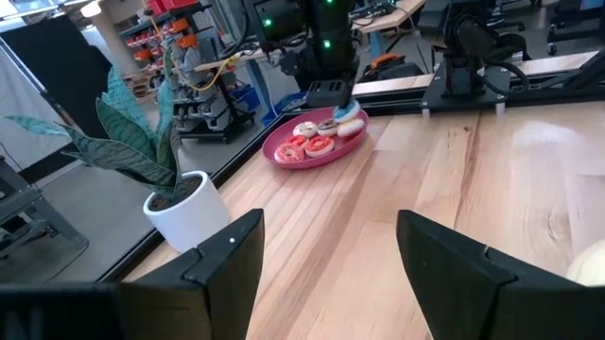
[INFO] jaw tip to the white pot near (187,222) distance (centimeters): 33.7
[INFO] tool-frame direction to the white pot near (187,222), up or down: down
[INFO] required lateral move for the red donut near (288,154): left
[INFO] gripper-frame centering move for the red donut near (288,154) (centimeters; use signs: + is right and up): -3.9, -9.4
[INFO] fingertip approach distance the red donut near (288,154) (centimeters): 40.9
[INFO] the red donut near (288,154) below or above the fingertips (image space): above
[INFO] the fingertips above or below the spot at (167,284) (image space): above
